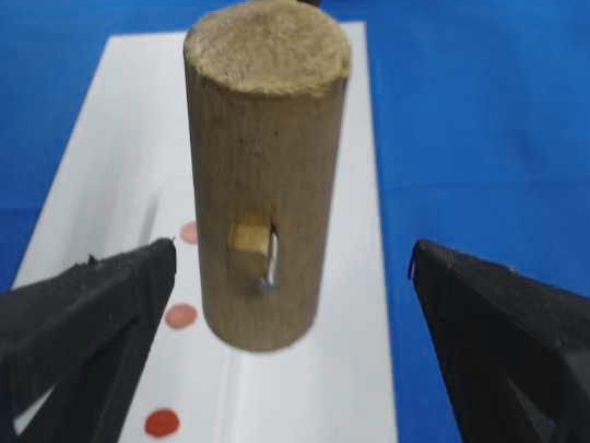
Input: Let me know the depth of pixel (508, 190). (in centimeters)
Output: Pixel (508, 190) sits about 46.6 cm away.
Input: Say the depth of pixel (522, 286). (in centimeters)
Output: I'd say 12.2 cm.
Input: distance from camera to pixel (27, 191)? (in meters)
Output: About 0.500 m from the camera.
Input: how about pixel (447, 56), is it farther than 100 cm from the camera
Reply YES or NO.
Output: NO
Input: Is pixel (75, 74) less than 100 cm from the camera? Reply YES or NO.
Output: YES
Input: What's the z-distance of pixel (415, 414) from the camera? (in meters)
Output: Looks like 0.356 m.
